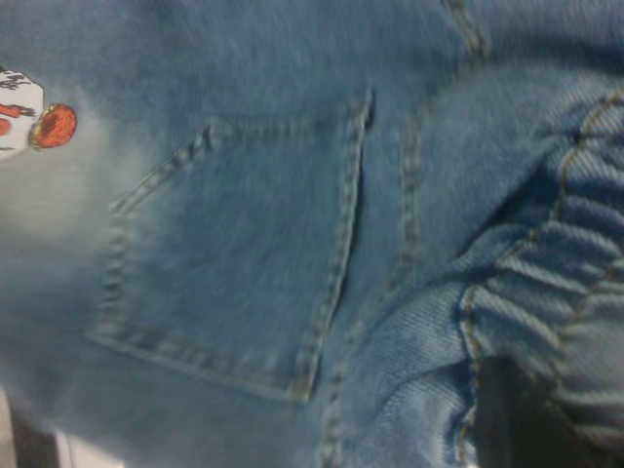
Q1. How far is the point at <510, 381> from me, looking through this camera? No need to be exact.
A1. 11cm

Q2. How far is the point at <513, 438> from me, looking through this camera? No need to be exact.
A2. 9cm

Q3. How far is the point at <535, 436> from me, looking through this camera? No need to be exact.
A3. 9cm

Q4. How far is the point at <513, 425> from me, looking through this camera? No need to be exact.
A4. 10cm

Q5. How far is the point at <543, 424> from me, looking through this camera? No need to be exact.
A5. 10cm

